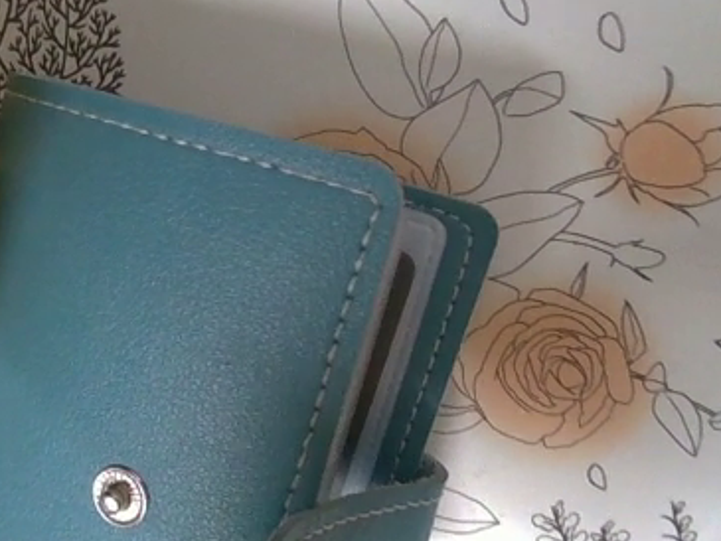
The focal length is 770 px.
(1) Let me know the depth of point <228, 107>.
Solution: 0.129m
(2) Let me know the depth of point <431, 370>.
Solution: 0.123m
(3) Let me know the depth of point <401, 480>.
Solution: 0.126m
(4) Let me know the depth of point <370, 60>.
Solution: 0.128m
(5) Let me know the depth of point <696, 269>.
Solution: 0.129m
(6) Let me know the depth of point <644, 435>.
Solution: 0.133m
